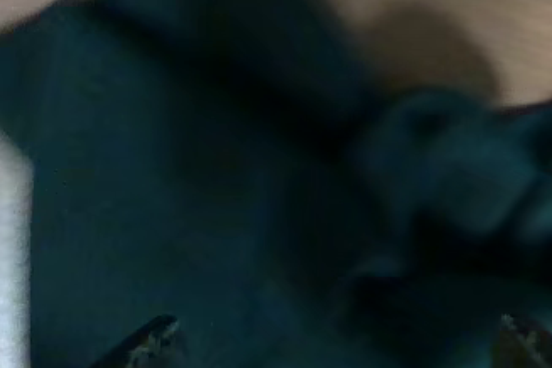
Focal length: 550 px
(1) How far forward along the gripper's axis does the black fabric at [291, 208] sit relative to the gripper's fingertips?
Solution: 6.8 centimeters
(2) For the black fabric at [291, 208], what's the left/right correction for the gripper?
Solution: left by 1.4 centimeters
